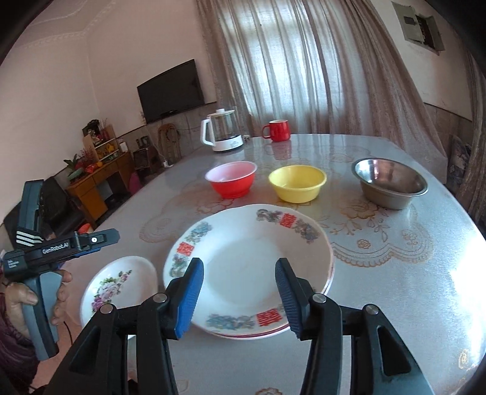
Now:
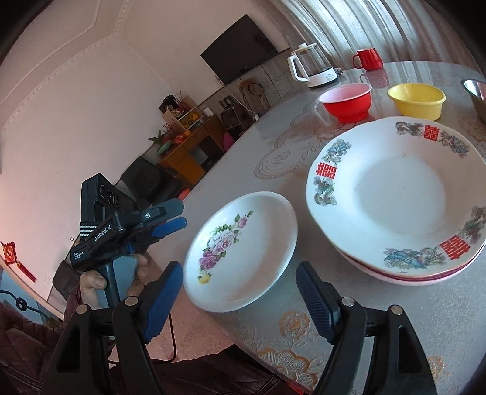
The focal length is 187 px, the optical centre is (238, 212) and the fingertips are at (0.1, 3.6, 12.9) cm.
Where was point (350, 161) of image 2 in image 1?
[208, 242]
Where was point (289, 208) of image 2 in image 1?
[154, 275]
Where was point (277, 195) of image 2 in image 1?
[148, 262]
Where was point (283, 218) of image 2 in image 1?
[150, 281]
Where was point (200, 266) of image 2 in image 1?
[92, 309]
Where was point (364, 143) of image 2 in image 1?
[224, 226]
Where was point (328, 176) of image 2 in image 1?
[185, 254]
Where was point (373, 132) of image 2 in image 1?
[235, 217]
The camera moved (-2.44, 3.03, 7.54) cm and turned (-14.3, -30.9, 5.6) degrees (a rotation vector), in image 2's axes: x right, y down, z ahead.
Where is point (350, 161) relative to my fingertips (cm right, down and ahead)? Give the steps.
Same point in image 1: (208, 242)
Lens distortion: too large to triangulate
Depth by eye: about 18.2 cm
Right of the camera: about 12.9 cm
Down from the camera: about -5.8 cm
From the fingertips = (right, down, depth) - fingertips = (12.9, -5.8, 18.2) - (0.1, 3.6, 12.9) = (12.8, -9.4, 5.3) cm
Between the fingers? no
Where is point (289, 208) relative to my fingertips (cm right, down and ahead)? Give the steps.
Same point in image 1: (154, 275)
Lens distortion: too large to triangulate
Depth by eye: about 18.2 cm
Right of the camera: about 5.1 cm
Down from the camera: about -0.3 cm
From the fingertips = (right, down, depth) - fingertips = (5.1, -0.3, 18.2) - (0.1, 3.6, 12.9) = (5.0, -3.9, 5.3) cm
Between the fingers? no
